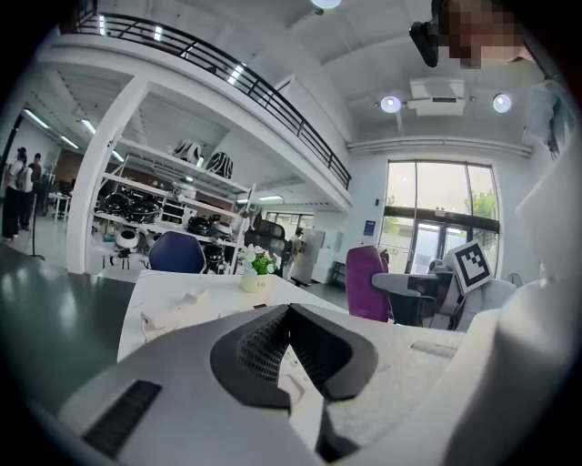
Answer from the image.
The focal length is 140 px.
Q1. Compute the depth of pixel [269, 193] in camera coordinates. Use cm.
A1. 463.3

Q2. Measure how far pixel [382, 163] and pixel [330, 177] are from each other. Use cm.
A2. 234.8

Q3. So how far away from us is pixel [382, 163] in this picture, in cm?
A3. 372.3

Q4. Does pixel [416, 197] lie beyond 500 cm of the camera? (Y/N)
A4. N

